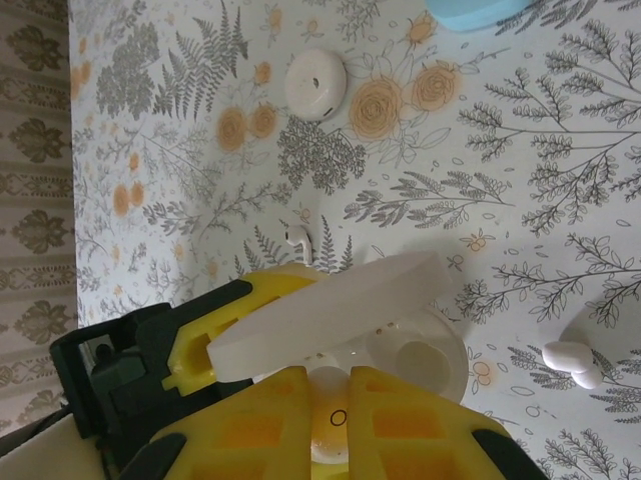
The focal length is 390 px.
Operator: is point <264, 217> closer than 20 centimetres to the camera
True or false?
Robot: False
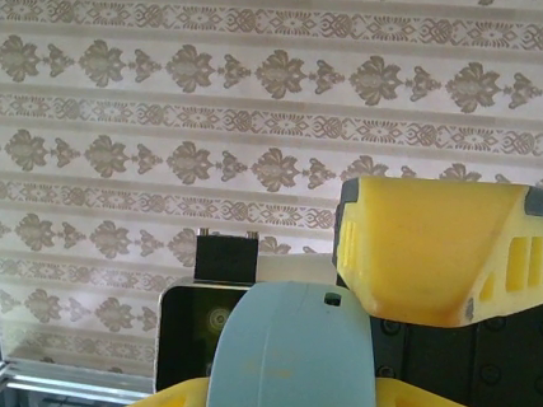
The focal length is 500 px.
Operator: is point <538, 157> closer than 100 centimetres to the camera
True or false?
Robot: True
